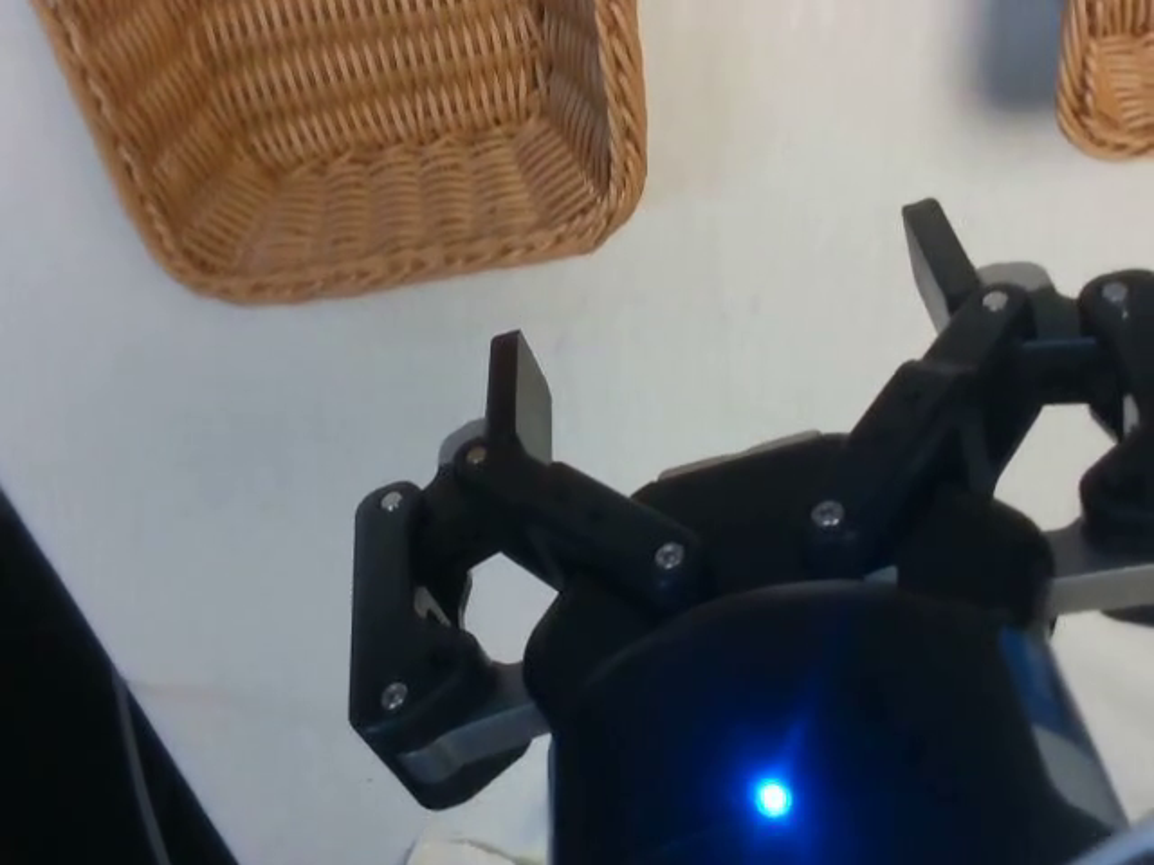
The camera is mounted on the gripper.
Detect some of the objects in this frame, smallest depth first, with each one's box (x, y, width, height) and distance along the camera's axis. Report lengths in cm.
1. brown wicker basket: [1058, 0, 96, 159]; 43.0 cm
2. brown wicker basket: [34, 0, 612, 303]; 46.2 cm

